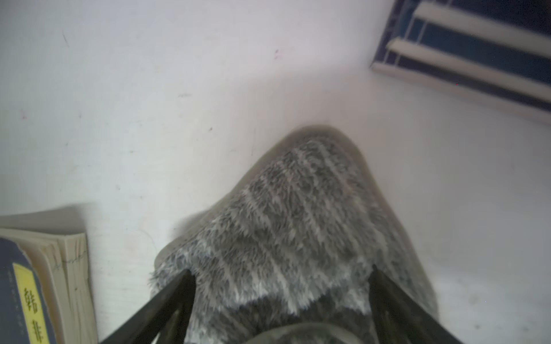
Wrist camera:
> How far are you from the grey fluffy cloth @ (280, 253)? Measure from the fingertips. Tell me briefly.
That's about 13 millimeters.
